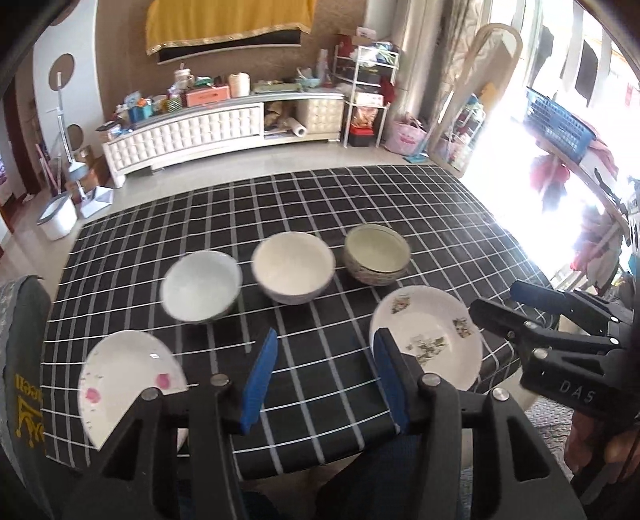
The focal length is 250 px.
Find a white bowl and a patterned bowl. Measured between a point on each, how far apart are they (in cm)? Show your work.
White bowl: pixel (201, 286), depth ~ 32.3 cm
Patterned bowl: pixel (378, 254), depth ~ 36.5 cm
Gap across the image ~ 26.3 cm
Depth gap = 36.5 - 32.3 = 4.2 cm
Distance = sqrt(gap across the image**2 + depth gap**2) = sqrt(26.3**2 + 4.2**2) = 26.6 cm
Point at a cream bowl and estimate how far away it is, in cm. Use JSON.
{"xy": [294, 272], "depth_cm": 36.5}
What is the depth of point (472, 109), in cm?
174.7
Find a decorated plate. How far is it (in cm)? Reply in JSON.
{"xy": [432, 332], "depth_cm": 33.0}
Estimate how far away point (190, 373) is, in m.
0.262
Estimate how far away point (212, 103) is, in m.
1.141
